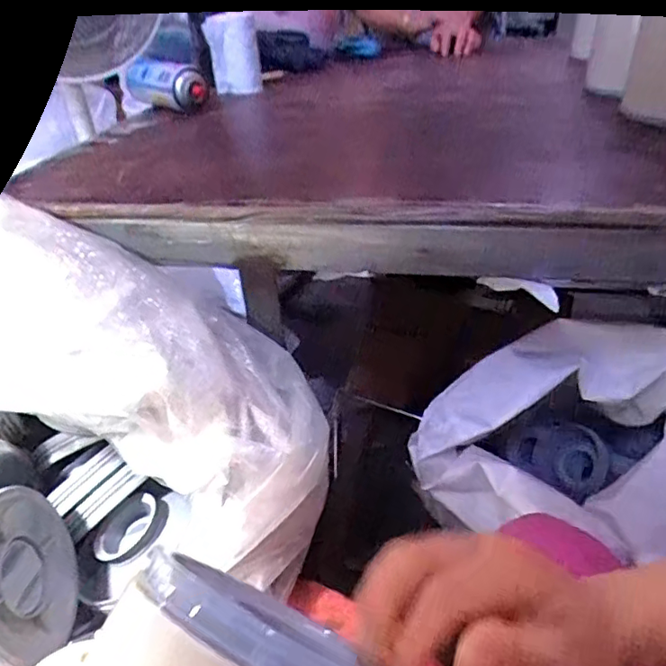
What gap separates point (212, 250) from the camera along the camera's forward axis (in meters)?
0.53

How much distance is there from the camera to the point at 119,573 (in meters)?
0.51

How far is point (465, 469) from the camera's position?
63.0 centimetres

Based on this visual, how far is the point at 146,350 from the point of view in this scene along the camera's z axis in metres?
0.47

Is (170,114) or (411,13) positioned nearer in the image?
(170,114)

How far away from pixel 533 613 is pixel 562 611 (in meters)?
0.01

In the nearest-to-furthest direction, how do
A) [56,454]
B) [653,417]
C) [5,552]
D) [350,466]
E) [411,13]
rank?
[5,552], [56,454], [653,417], [350,466], [411,13]

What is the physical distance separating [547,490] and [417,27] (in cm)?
115.0

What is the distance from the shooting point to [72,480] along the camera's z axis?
566 millimetres

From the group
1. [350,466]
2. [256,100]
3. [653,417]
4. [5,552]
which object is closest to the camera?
[5,552]

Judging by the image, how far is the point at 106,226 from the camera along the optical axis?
20.82 inches

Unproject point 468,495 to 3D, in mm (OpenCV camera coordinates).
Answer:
(158, 189, 651)

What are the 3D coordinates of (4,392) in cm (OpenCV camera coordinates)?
(-27.2, 5.0, 46.3)

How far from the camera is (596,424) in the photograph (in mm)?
727

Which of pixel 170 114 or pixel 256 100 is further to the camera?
pixel 256 100

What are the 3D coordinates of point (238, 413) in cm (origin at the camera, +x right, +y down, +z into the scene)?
(-8.3, 7.1, 49.1)

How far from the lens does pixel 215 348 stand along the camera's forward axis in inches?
19.80

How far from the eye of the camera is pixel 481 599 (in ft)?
0.76

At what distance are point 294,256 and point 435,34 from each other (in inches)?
38.71

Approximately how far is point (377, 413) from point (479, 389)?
508 mm

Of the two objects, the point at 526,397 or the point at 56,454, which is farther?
the point at 526,397

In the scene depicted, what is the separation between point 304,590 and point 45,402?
11.15 inches

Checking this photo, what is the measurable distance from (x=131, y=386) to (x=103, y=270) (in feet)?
0.36
